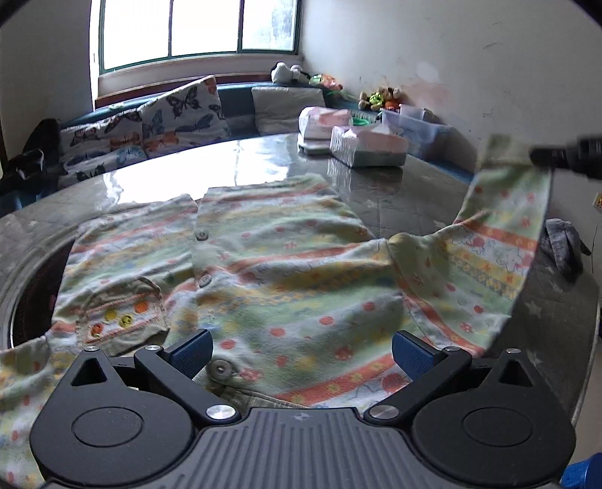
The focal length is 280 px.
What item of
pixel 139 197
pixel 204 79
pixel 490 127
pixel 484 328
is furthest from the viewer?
pixel 204 79

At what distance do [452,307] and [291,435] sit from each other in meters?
0.210

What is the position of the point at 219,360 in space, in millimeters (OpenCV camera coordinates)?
(-50, 57, 154)

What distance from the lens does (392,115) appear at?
5.187 feet

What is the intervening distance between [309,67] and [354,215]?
2923 millimetres

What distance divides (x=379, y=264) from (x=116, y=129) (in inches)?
71.77

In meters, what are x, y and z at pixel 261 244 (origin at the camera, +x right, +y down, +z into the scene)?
(-0.040, -0.019, 0.263)

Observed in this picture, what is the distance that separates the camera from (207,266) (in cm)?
23.4

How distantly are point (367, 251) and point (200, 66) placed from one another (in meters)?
2.694

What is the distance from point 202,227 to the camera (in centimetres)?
28.5

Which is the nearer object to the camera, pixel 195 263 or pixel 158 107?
pixel 195 263

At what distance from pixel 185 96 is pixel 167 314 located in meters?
1.830

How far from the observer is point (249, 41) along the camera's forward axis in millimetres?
2142

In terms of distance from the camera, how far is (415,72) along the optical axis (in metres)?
1.538

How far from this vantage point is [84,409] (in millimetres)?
48

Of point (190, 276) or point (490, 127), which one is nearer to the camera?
point (190, 276)

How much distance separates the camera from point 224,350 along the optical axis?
0.538 feet

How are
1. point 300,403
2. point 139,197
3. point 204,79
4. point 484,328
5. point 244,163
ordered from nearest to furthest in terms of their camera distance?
1. point 300,403
2. point 484,328
3. point 139,197
4. point 244,163
5. point 204,79

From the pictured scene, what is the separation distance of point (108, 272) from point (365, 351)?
241 mm

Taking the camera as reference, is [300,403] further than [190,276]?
No

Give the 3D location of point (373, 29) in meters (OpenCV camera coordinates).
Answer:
(0.570, -1.907, 1.608)

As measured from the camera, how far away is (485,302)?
21.8 cm

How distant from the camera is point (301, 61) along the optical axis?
246.1cm
